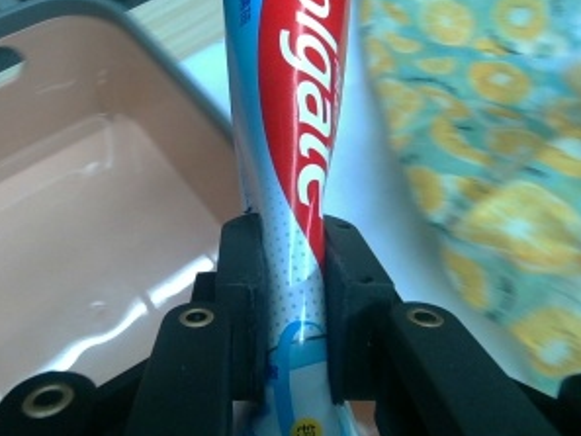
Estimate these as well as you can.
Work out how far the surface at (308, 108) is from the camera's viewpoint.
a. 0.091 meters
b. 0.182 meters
a

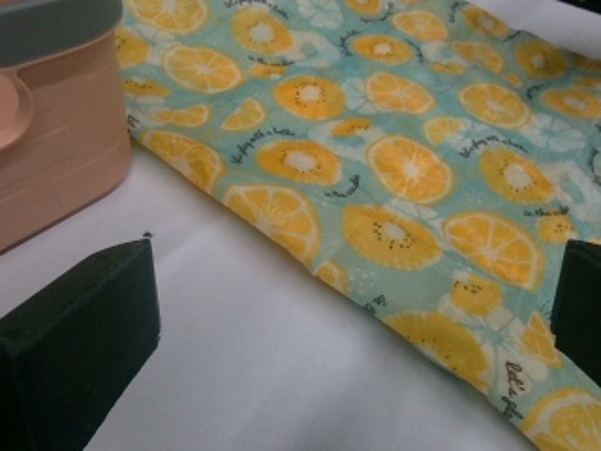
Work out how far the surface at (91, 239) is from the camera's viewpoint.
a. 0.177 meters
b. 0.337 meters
a

